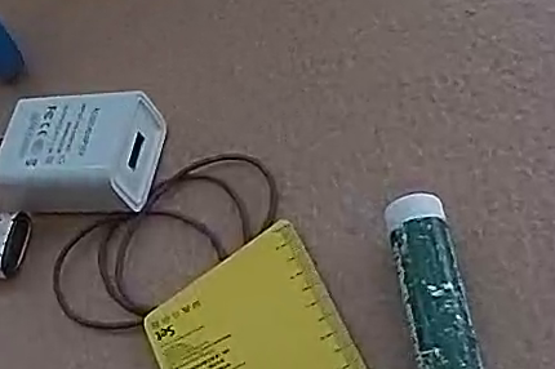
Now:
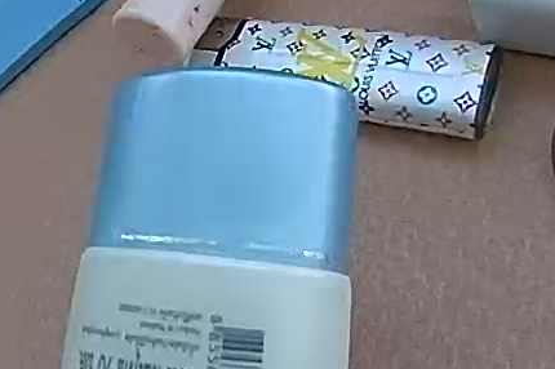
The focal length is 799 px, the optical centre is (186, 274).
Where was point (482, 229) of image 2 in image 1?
[12, 335]
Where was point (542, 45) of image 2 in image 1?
[45, 207]
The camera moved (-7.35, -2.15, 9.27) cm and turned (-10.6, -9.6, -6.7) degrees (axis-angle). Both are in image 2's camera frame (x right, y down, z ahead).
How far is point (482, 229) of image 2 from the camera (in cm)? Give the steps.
Match in image 1: (12, 335)
Lens distortion: too large to triangulate
Estimated depth ≈ 15.8 cm
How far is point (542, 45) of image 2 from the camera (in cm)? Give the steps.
Match in image 1: (45, 207)
Lens distortion: too large to triangulate
Estimated depth ≈ 15.3 cm
